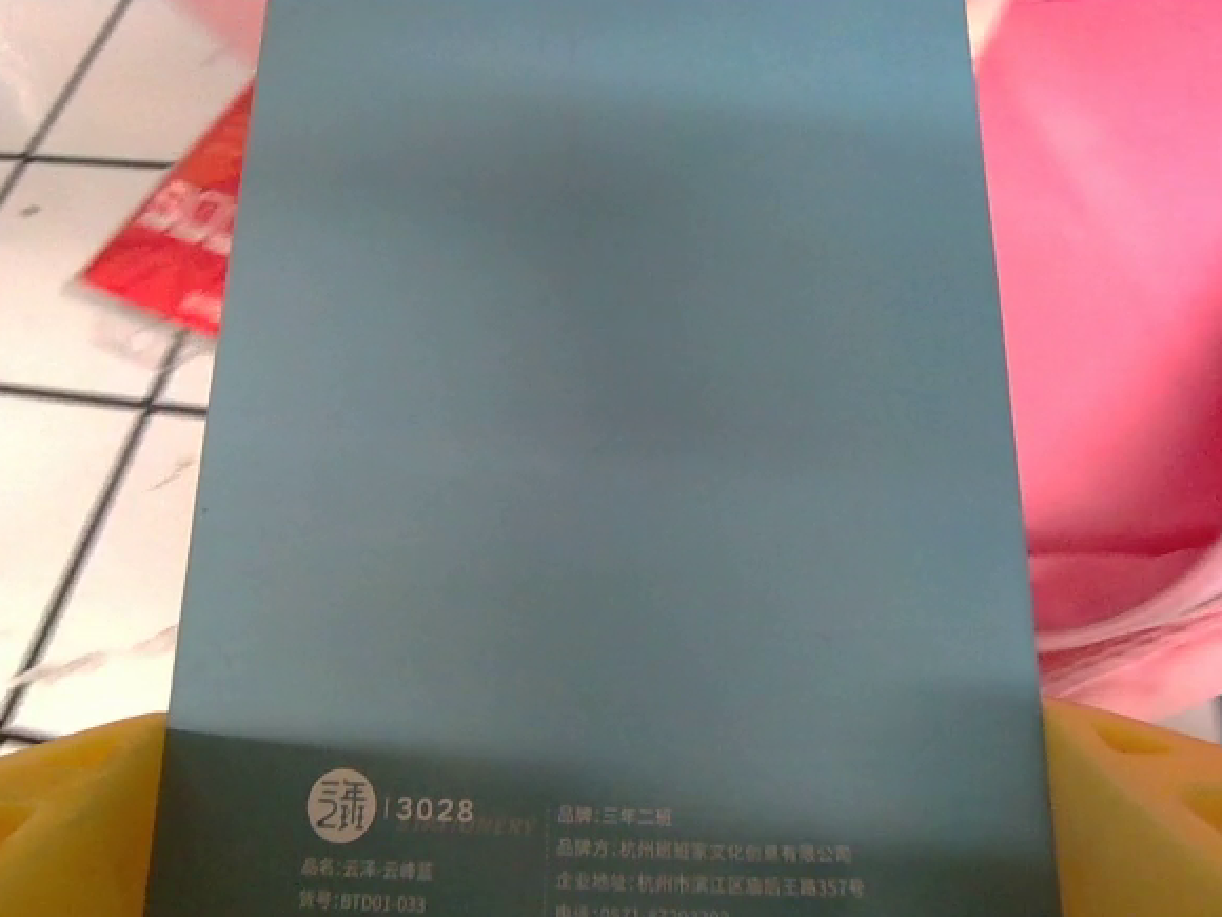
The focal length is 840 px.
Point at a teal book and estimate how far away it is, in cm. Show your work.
Pixel: (603, 422)
Edges: (203, 464), (1012, 464)
Apparent span = 1012 - 203 = 809 px
Actual span ~ 9.1 cm
Distance = focal length * actual span / apparent span = 840 * 9.1 / 809 = 9.4 cm
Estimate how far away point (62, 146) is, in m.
0.32
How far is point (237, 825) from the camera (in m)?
0.08
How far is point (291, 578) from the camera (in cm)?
9.1
